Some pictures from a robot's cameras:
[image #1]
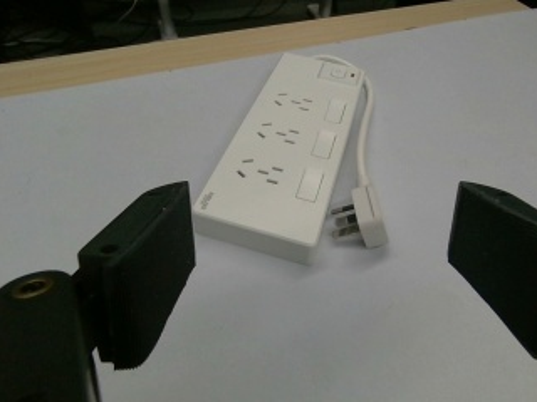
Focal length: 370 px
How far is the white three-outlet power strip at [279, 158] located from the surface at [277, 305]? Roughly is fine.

109mm

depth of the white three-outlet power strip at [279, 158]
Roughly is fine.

276mm

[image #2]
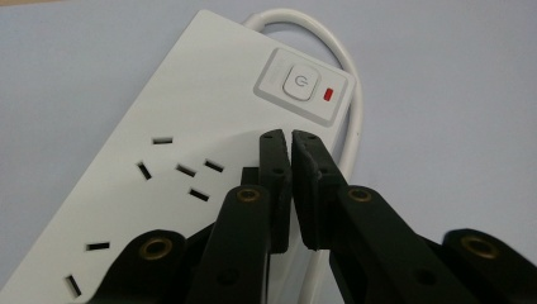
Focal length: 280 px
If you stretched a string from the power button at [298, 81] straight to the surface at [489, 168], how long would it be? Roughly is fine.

119mm

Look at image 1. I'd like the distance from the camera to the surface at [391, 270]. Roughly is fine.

243mm

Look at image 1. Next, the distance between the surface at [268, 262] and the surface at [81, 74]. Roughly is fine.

317mm

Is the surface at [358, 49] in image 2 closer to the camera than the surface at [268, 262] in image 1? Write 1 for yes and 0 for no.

1

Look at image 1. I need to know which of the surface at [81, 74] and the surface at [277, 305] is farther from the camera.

the surface at [81, 74]

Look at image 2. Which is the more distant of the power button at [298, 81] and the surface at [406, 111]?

the surface at [406, 111]

